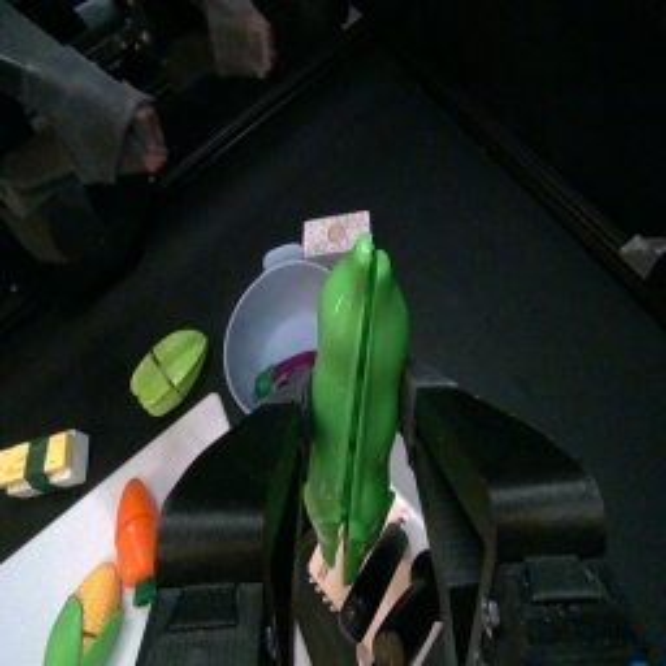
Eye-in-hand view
<question>I need to know which of the spot at (464,144) and the carrot at (139,529) is farther from the camera.</question>
<answer>spot at (464,144)</answer>
<question>Tell me the distance from the viewpoint to the grey bowl at (271,342). Report lengths in mm. Leave out the unit.</question>
<answer>357</answer>
<question>Could you tell me how far apart the lime slice at (173,373) and the grey bowl at (271,342) really are, in mm? Leave out the unit.</question>
<answer>85</answer>
<question>Depth ordering question: the spot at (448,573) in front of the spot at (373,102) relative to the camera?</question>
<answer>yep</answer>
<question>From this vantage point, how far off is the lime slice at (173,373), in mm? Leave out the unit.</question>
<answer>344</answer>
<question>What's the depth to the spot at (71,545), in mm? Leave out the unit.</question>
<answer>326</answer>
